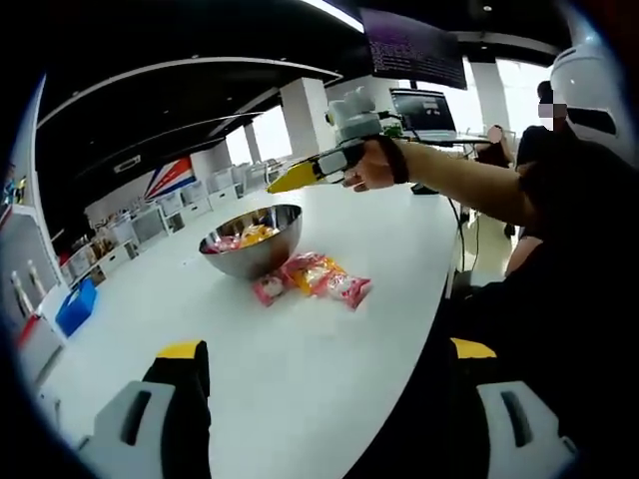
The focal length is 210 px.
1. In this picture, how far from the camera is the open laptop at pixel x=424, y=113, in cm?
76.2 cm
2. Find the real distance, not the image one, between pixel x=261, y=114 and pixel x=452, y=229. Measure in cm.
616.6 cm
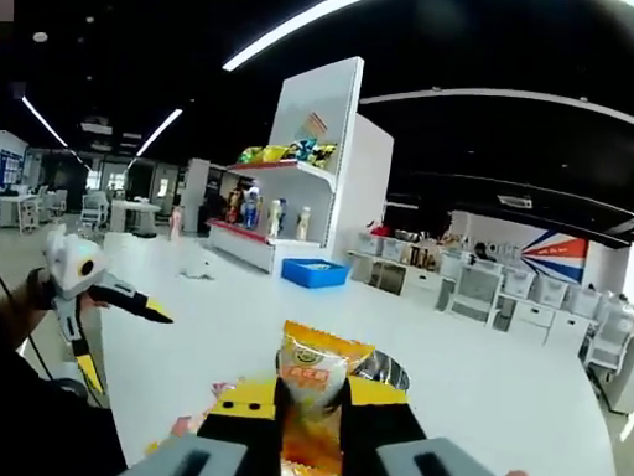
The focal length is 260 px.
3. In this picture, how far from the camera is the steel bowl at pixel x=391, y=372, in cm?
35.9 cm
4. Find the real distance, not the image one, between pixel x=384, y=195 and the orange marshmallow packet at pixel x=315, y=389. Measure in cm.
389.6 cm
